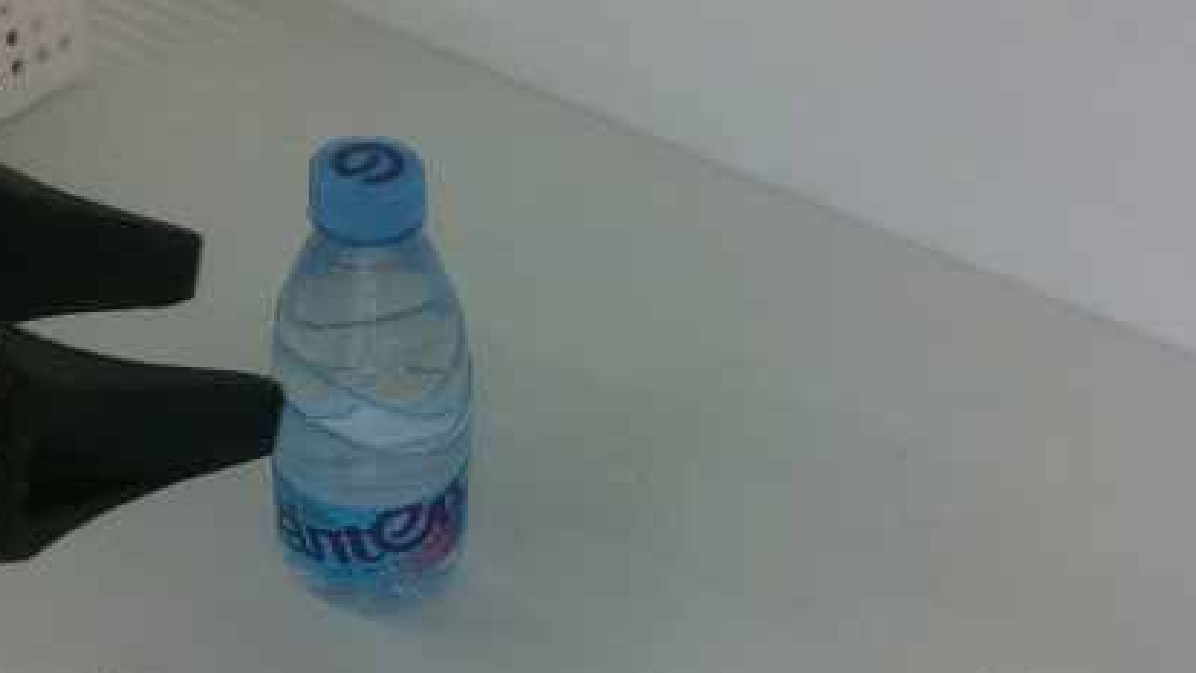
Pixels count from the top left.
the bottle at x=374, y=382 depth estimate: 38.4cm
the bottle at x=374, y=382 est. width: 6.1cm
